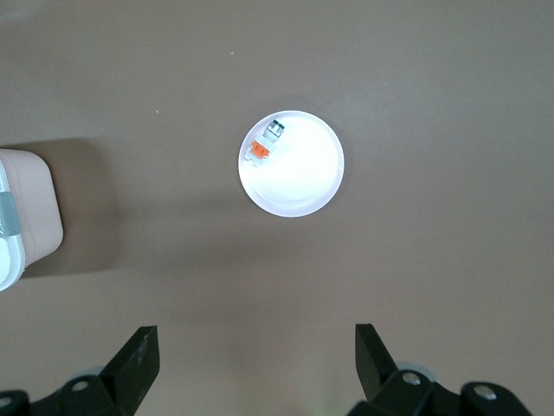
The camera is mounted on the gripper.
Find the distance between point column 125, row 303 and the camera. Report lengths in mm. 662
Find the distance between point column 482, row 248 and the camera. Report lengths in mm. 608
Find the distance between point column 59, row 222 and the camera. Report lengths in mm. 621
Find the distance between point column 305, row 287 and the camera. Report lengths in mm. 638
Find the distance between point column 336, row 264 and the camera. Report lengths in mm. 627
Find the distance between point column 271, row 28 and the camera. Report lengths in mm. 560
